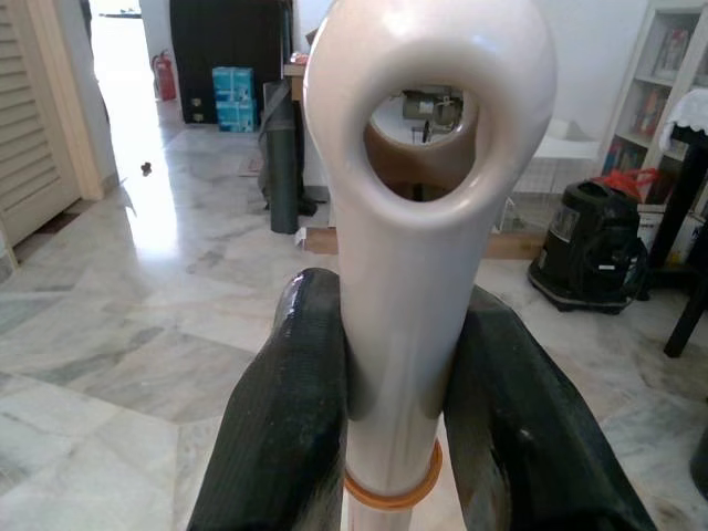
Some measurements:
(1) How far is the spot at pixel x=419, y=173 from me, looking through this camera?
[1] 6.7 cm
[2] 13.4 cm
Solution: 1
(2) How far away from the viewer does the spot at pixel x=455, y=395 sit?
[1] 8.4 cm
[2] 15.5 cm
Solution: 1
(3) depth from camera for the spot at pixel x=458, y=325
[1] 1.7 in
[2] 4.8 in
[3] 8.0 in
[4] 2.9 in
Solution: 4
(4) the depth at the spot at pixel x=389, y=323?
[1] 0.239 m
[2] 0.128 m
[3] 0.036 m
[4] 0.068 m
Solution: 4
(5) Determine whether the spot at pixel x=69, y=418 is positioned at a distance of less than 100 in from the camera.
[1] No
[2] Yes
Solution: 2
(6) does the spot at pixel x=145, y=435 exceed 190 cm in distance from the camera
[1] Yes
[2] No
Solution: 2
